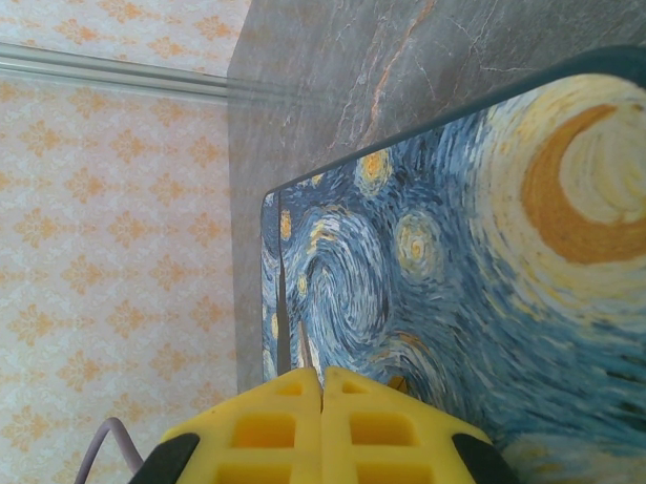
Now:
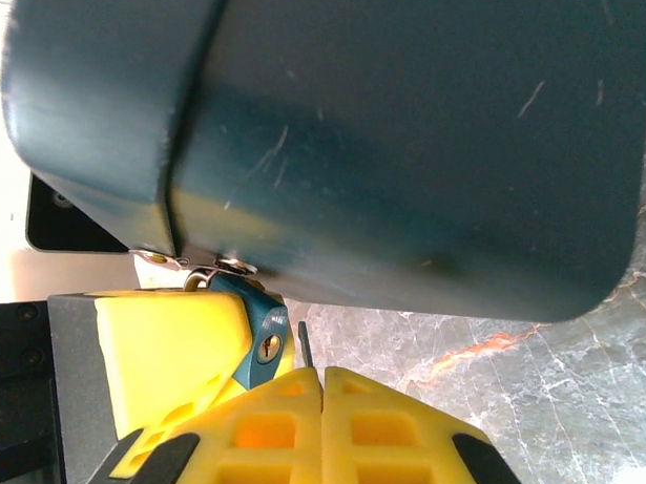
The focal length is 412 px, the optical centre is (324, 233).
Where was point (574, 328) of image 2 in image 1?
out of view
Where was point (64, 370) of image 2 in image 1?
out of view
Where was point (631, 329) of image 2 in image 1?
out of view
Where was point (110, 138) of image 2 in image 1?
moved
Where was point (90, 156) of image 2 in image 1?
moved
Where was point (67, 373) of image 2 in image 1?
out of view
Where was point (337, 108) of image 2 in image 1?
out of view
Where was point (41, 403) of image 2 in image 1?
out of view
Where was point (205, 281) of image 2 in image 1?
out of view
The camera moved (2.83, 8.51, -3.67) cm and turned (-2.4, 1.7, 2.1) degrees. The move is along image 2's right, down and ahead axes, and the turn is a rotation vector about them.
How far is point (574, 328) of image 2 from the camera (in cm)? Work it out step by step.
In image 1: out of view, so can't triangulate
Depth by eye: about 12.5 cm
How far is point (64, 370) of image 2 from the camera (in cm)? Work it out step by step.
In image 1: out of view, so can't triangulate
Depth by eye: about 11.7 cm
